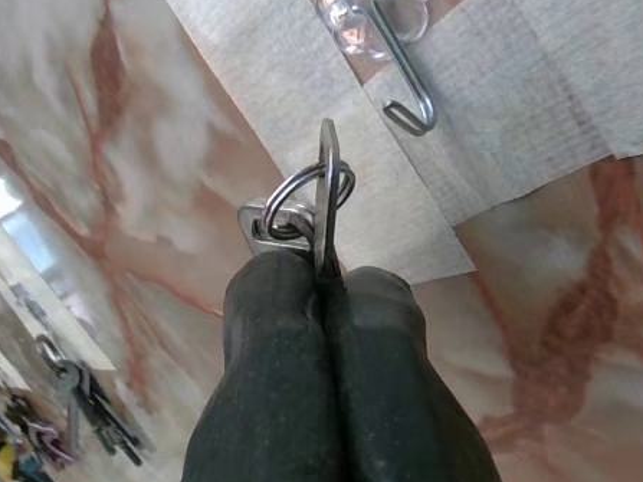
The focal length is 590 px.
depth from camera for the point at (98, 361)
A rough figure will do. The point at (98, 361) lies at roughly 0.31 m from the camera.
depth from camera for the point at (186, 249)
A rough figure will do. The point at (186, 249) lies at roughly 0.18 m from the camera.
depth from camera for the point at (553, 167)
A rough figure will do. The point at (553, 167) lies at roughly 0.10 m from the camera.
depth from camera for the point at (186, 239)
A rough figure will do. The point at (186, 239) lies at roughly 0.18 m from the camera.
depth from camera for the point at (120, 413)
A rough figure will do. The point at (120, 413) lies at roughly 0.33 m from the camera.
